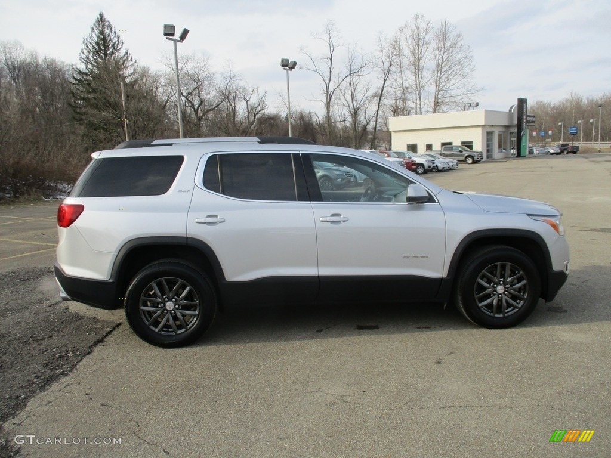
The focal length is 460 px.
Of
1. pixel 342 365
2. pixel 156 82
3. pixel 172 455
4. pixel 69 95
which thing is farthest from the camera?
pixel 69 95

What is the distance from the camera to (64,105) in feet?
160

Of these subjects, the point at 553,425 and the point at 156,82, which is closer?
the point at 553,425

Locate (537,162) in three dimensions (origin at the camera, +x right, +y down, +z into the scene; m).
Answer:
(20.66, -5.93, 40.84)

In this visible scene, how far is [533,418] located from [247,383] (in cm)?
200

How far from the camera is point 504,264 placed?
171 inches

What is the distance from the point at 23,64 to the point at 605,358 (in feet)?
230

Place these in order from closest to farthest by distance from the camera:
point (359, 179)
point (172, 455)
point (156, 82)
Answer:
point (172, 455), point (359, 179), point (156, 82)

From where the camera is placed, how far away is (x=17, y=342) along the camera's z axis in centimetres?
435

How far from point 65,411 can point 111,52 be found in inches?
1880

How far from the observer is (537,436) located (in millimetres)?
2758

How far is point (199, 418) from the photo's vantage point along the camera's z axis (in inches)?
121

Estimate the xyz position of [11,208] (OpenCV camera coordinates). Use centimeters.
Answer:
(-1084, -76, 1688)

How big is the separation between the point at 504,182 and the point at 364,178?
19942mm

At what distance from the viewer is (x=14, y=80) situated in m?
56.3

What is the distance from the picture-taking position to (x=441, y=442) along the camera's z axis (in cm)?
274

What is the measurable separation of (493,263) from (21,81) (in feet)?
209

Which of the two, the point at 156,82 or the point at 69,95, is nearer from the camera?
the point at 156,82

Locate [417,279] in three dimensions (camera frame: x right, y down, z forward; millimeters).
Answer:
(1041, 475, 4266)

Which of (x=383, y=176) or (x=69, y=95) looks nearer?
(x=383, y=176)

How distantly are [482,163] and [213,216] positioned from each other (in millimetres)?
44710

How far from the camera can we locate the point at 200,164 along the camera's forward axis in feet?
14.0

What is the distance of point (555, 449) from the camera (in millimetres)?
2641
